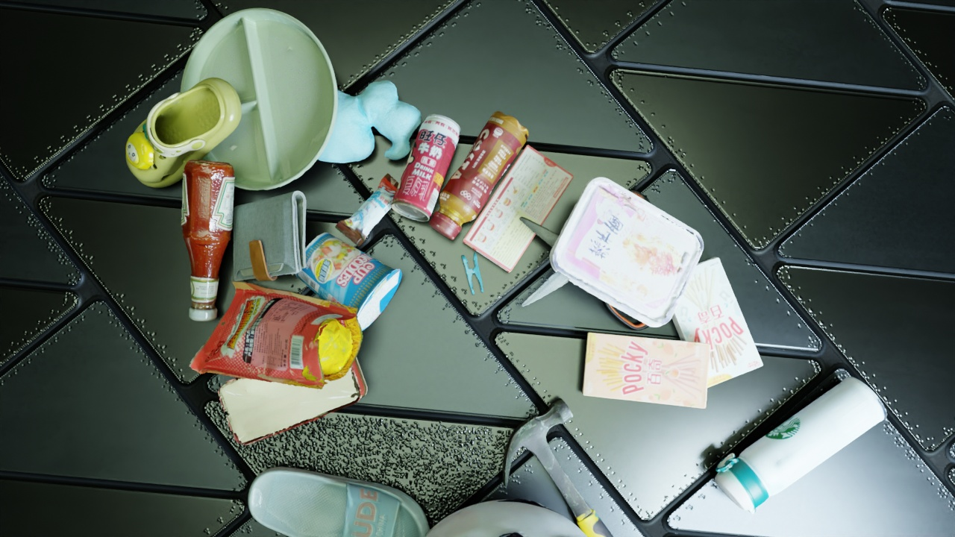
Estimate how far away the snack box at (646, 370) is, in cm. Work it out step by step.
Edges: (584, 364), (707, 377)
Actual span across the view ≈ 16.2 cm
Apparent span = √((707 − 584)² + (377 − 364)²) = 124 px
Focal length ≈ 680 px
Distance = focal length × actual span / apparent span = 680 × 16.2 / 124 = 88.8 cm
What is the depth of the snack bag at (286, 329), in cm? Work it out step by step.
Edges: (214, 329), (360, 348)
Actual span across the view ≈ 18.0 cm
Apparent span = √((360 − 214)² + (348 − 329)²) = 147 px
Distance = focal length × actual span / apparent span = 680 × 18.0 / 147 = 83.3 cm
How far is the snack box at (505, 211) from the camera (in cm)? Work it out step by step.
Edges: (549, 158), (484, 257)
Actual span across the view ≈ 15.8 cm
Apparent span = √((549 − 484)² + (257 − 158)²) = 118 px
Distance = focal length × actual span / apparent span = 680 × 15.8 / 118 = 91.1 cm
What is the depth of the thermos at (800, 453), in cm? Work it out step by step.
Edges: (724, 494), (872, 389)
Actual span across the view ≈ 23.4 cm
Apparent span = √((872 − 724)² + (494 − 389)²) = 181 px
Distance = focal length × actual span / apparent span = 680 × 23.4 / 181 = 87.9 cm
